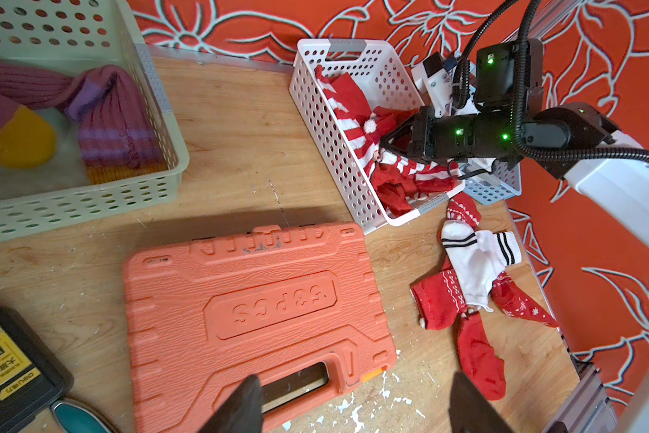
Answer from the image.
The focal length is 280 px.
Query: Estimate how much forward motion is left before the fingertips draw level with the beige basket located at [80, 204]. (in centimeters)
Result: 17.6 cm
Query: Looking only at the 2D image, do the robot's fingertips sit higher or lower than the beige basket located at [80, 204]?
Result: Lower
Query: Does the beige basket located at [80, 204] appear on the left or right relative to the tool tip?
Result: Left
